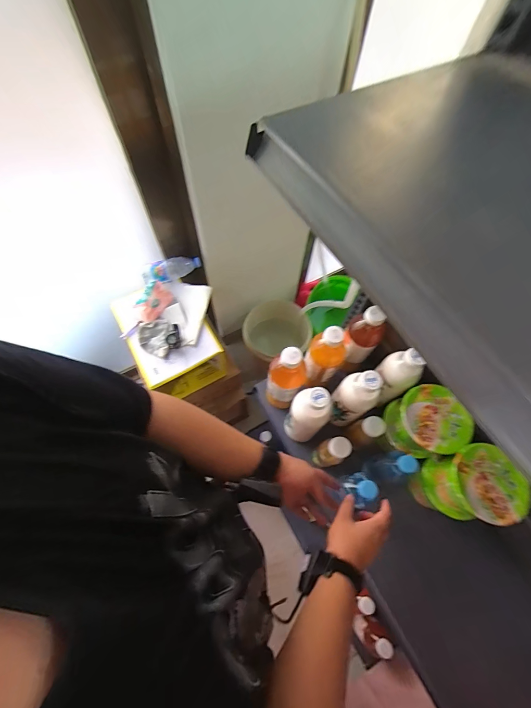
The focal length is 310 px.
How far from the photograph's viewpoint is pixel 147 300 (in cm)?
101.1

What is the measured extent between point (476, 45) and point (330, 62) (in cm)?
54.7

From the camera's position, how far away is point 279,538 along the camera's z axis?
1.29 metres

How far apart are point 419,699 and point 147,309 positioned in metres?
1.37

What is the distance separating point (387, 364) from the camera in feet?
2.31

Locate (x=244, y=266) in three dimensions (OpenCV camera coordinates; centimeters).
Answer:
(-9.0, -38.6, 138.1)

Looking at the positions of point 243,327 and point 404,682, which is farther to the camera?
point 243,327

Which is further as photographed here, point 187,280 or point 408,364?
point 187,280

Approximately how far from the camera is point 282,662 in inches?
15.74

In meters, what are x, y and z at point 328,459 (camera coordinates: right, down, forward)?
(0.138, 0.232, 0.689)

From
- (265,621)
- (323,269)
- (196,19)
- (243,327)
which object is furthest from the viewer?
(323,269)

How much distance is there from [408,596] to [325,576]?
51.5 cm

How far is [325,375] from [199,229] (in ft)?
2.56

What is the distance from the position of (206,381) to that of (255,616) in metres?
0.81

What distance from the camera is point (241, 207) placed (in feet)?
3.70

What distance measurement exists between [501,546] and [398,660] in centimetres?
59.3

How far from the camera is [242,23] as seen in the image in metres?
0.52

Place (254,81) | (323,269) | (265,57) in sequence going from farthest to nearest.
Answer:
(323,269) → (254,81) → (265,57)

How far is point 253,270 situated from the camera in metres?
1.40

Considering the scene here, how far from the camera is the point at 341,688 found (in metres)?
0.37

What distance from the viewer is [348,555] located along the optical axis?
49.3cm

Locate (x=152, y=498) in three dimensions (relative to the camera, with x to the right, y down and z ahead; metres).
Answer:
(-0.103, 0.131, 0.286)

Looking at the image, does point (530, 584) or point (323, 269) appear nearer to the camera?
point (530, 584)
